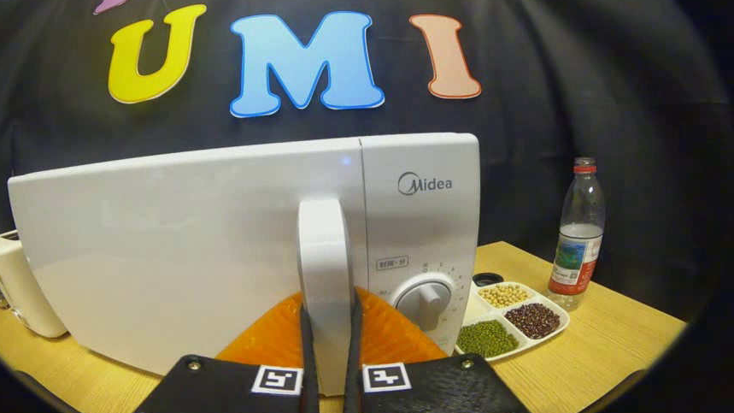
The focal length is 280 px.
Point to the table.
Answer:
(597, 361)

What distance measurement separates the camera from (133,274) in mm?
121

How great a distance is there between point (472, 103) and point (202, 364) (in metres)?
0.748

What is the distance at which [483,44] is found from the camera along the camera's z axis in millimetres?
621

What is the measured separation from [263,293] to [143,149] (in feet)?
2.079

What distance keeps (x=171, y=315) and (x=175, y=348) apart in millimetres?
40

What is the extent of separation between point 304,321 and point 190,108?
2.090 feet

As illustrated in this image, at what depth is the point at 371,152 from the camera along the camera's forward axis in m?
0.133

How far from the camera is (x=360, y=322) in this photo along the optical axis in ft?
0.349

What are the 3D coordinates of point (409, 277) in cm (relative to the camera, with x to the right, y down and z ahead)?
(2.4, 4.6, 15.1)

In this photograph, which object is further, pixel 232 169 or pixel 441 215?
pixel 441 215

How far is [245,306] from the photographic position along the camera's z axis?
0.138 metres

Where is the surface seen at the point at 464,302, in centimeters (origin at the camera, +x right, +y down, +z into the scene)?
(6.5, 7.3, 16.8)

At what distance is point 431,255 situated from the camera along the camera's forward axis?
5.95 inches

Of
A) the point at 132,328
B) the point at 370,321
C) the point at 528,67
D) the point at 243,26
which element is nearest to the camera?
the point at 370,321

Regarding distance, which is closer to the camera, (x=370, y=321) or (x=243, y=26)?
(x=370, y=321)

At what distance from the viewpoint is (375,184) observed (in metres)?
0.136

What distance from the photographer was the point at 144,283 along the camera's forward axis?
0.124m

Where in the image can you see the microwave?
[187,250]
